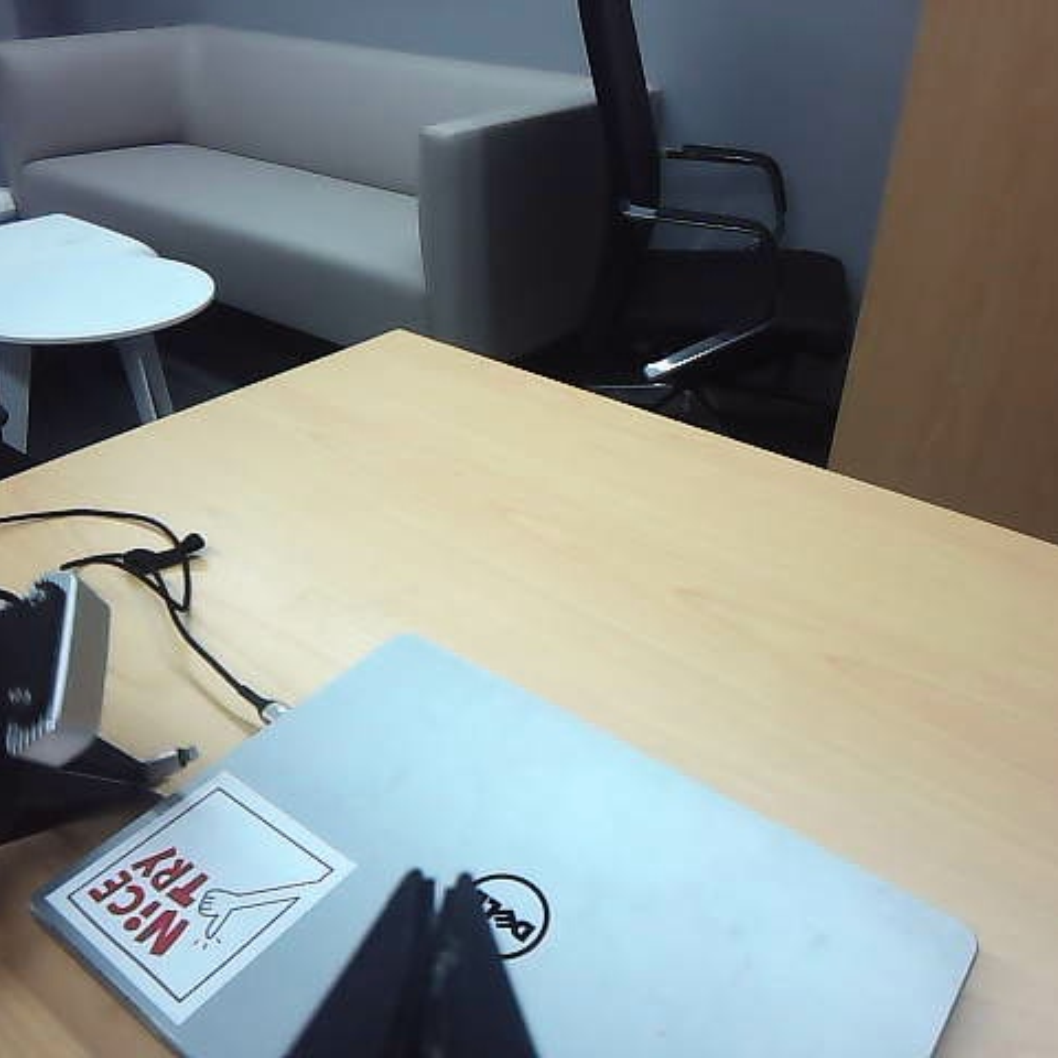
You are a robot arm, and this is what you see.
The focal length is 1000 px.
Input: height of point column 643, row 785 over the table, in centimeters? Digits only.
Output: 2.1
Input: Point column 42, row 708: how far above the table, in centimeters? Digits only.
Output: 13.1
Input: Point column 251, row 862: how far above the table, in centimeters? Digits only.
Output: 2.0
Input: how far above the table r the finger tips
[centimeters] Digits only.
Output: 29.0
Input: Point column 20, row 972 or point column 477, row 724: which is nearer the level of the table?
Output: point column 20, row 972
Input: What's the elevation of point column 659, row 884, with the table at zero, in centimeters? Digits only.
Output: 2.1
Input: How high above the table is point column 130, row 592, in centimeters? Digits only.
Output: 0.0
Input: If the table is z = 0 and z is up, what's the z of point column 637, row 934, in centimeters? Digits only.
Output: 2.0
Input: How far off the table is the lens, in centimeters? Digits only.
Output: 37.1
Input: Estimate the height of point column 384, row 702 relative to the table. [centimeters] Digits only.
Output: 2.2
